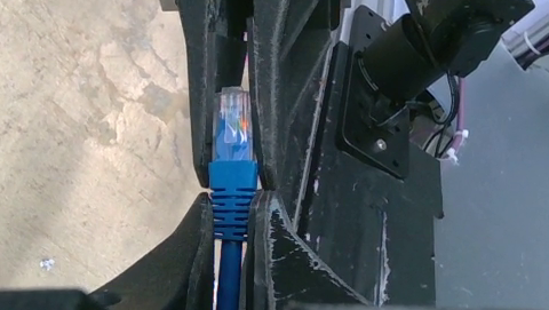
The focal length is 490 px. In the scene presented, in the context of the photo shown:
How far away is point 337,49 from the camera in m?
0.449

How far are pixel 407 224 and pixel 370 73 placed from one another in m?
0.137

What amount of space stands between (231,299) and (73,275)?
0.467ft

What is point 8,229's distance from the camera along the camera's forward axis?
0.229 m

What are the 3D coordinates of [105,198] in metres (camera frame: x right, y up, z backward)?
(-0.090, -0.023, -0.263)

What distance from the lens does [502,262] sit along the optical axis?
432 millimetres

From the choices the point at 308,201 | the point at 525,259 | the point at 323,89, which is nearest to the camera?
the point at 308,201

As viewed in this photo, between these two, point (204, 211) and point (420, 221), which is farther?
point (420, 221)

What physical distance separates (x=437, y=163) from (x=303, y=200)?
165mm

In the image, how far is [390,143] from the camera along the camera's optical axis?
41.5cm

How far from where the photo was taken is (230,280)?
0.127m

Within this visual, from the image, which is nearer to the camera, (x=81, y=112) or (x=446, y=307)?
(x=81, y=112)

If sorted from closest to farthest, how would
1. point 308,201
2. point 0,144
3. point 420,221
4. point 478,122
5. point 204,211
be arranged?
point 204,211 → point 0,144 → point 308,201 → point 420,221 → point 478,122

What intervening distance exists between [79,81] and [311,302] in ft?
0.818

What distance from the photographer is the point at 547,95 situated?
2.290 feet

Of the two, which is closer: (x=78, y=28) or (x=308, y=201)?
(x=78, y=28)

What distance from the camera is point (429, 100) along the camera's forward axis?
0.484 meters

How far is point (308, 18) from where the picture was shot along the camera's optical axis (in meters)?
0.176

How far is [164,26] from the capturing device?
0.348 meters

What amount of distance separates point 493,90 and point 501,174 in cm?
14.4

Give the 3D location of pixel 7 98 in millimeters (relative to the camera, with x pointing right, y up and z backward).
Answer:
(-142, 30, -257)

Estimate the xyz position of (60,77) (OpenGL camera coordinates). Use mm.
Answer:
(-125, 45, -281)

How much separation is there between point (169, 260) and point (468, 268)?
35.9 centimetres
